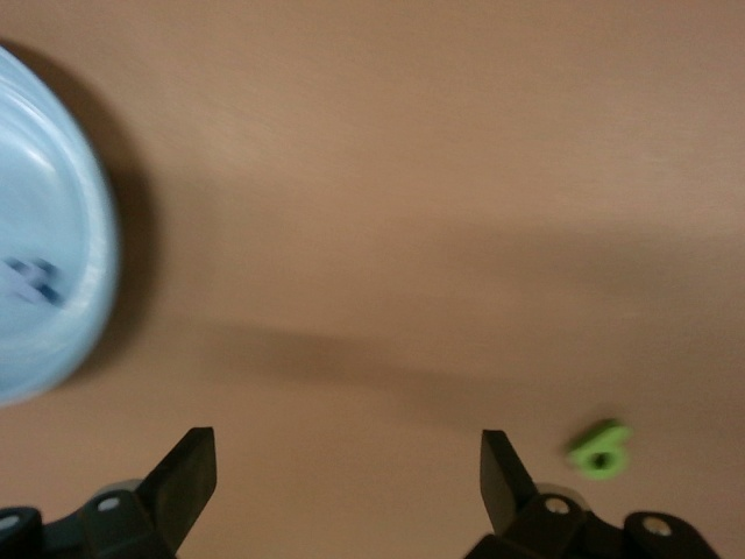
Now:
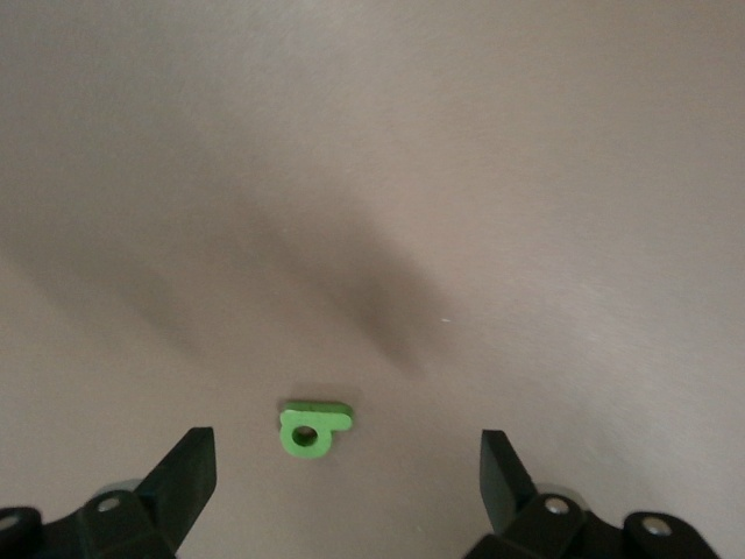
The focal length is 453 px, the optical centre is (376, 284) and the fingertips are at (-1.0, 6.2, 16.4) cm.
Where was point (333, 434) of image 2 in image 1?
[622, 454]
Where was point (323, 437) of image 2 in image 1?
[615, 459]
